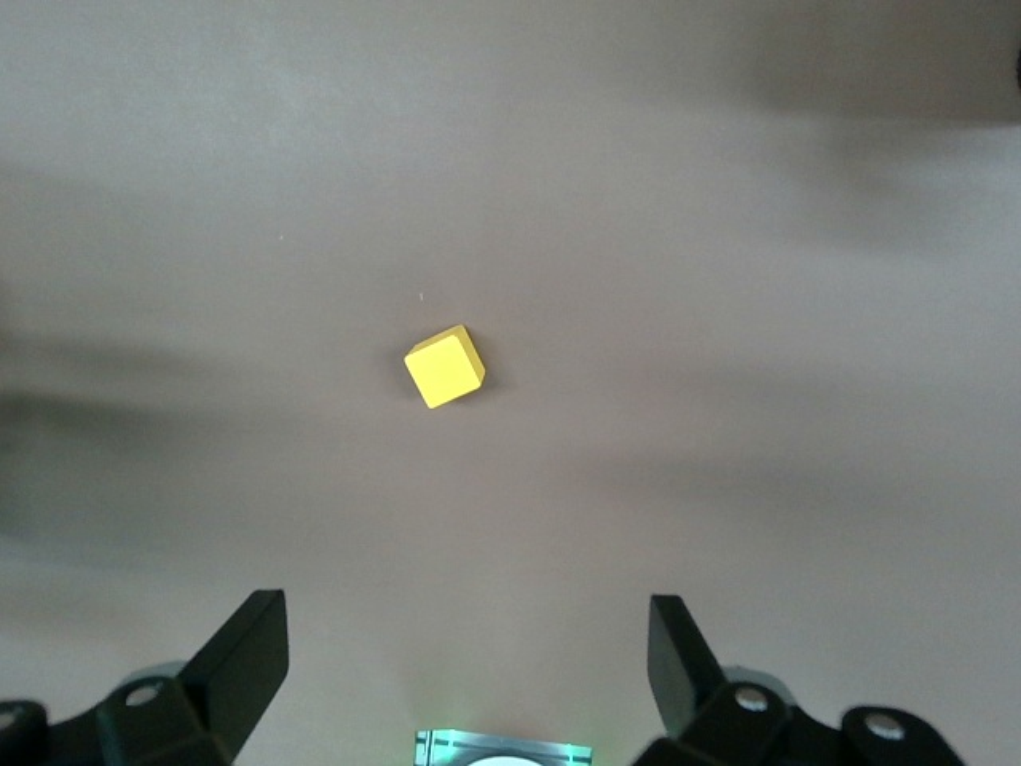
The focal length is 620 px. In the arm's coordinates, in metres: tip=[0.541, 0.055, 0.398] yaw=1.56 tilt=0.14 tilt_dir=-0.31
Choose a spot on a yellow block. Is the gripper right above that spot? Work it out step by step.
Yellow block: at (444, 366)
Going straight down, the gripper lands at: (516, 339)
Error right in the picture ≈ -0.058 m
Error up in the picture ≈ -0.012 m
Picture right, in the arm's axes = (cos(yaw), sin(yaw)) = (cos(1.56), sin(1.56)) = (0.011, 1.000)
Picture up, in the arm's axes = (-sin(yaw), cos(yaw)) = (-1.000, 0.011)
Move = error right × picture right + error up × picture up = -0.058 × (0.011, 1.000) + (-0.012) × (-1.000, 0.011) = (0.011, -0.058) m
New position = tip + move = (0.541, 0.055) + (0.011, -0.058) = (0.552, -0.003) m
Length of the move = √(0.011² + (-0.058)²) = 0.059 m
Lined up (within 0.02 m)? 0.059 ≥ 0.02, so no
